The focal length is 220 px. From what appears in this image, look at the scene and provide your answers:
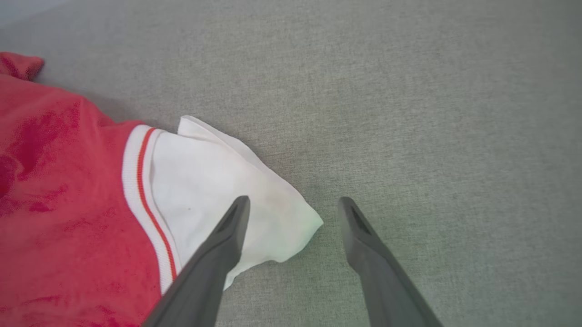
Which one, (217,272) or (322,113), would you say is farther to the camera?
(322,113)

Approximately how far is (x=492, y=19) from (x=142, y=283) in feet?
1.107

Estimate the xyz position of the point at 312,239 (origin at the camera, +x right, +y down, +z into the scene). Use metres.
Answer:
(0.014, 0.040, 0.151)

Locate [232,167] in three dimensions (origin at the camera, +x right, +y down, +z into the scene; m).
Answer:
(-0.039, -0.009, 0.148)

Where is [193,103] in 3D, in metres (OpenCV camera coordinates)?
(-0.080, -0.063, 0.181)

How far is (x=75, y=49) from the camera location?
22.1 centimetres

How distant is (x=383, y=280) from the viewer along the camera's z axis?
6.7 cm

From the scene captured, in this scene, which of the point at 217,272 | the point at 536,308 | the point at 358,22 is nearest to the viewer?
the point at 217,272

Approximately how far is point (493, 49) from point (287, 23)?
16.7 cm

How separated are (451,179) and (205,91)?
19.5cm

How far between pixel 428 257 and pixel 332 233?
0.205 feet

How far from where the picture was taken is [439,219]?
0.144m

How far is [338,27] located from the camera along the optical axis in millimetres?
183

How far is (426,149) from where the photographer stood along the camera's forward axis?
0.503 feet

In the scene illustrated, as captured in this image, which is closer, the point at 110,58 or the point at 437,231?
the point at 437,231

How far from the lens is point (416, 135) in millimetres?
156

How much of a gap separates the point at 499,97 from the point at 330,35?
136mm

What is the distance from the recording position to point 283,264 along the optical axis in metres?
0.151

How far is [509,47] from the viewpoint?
16.7 centimetres

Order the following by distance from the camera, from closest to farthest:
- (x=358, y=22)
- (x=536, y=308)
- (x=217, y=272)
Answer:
(x=217, y=272) → (x=536, y=308) → (x=358, y=22)

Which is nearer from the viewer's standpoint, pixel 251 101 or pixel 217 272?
pixel 217 272

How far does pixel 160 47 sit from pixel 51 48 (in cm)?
15.1

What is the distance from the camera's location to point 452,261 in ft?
0.454
